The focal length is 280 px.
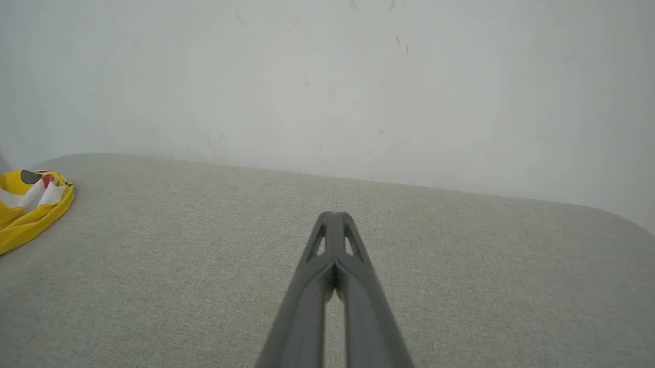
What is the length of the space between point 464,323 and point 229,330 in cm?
20.2

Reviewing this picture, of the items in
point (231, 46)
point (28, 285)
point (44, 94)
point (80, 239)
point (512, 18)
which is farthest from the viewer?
point (44, 94)

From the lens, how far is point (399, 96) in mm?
520

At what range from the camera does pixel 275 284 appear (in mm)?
266

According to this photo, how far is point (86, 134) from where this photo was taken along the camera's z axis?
0.717 meters

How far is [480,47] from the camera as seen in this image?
0.452 metres

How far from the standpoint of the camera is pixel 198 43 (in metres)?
0.537

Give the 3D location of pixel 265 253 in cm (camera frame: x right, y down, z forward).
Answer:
(-6.6, 7.5, 29.9)

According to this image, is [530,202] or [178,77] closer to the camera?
[530,202]

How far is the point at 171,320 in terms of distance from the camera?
0.235 meters

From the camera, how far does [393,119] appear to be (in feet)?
1.788

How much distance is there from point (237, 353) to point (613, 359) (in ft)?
1.022

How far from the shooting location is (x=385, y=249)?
0.310 metres

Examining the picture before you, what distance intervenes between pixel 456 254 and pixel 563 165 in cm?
40.8

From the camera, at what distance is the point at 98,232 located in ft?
1.062

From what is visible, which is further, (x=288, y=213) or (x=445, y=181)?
(x=445, y=181)

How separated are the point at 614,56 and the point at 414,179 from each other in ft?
1.287

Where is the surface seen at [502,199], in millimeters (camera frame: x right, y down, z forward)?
(284, 25, 439)

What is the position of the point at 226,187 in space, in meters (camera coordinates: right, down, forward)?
(-0.152, 0.005, 0.423)

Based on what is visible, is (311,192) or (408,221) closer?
(408,221)

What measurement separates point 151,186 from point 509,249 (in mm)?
498

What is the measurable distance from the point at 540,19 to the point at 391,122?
28.4 centimetres

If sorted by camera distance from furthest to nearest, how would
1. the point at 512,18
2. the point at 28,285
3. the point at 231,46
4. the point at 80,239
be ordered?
the point at 231,46 > the point at 512,18 > the point at 80,239 > the point at 28,285
